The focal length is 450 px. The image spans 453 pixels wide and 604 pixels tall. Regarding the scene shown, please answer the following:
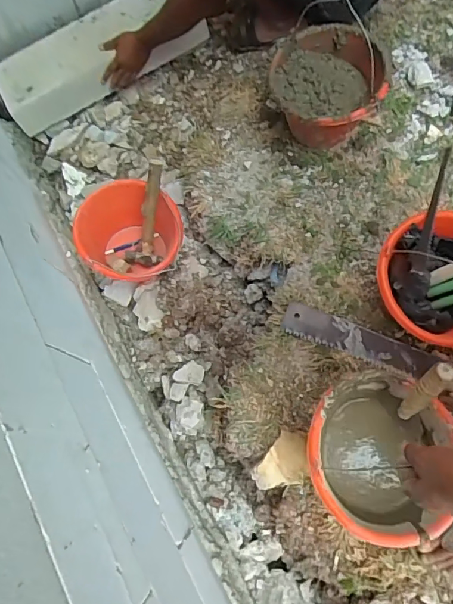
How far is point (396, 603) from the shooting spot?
2.809ft

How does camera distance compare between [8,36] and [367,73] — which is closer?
[367,73]

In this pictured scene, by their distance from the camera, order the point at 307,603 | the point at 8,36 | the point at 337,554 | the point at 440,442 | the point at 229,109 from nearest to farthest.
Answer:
the point at 440,442
the point at 337,554
the point at 307,603
the point at 229,109
the point at 8,36

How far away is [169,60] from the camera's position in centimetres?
129.9

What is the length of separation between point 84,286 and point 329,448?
0.689 metres

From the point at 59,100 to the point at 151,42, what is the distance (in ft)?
1.009

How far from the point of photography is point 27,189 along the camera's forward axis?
1.088 meters

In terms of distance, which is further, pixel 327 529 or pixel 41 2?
pixel 41 2

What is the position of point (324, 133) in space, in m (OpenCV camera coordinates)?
(0.225, -0.386, 1.020)

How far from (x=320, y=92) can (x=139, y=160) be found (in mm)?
561

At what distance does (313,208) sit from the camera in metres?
1.021

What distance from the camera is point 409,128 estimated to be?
1057 mm

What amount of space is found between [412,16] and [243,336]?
0.935 metres

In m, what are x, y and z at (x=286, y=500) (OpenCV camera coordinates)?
(0.117, 0.385, 0.863)

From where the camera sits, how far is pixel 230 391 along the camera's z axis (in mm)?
920

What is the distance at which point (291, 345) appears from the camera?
923 mm

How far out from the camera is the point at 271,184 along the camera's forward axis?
1.045 m

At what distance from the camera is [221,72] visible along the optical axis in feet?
4.058

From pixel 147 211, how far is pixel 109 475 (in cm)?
65.6

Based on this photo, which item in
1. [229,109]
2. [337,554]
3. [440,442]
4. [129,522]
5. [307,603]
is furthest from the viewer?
[229,109]

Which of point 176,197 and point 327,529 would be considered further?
point 176,197

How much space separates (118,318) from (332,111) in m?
0.702

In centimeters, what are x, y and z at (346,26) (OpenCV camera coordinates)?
(25.5, -58.6, 94.5)
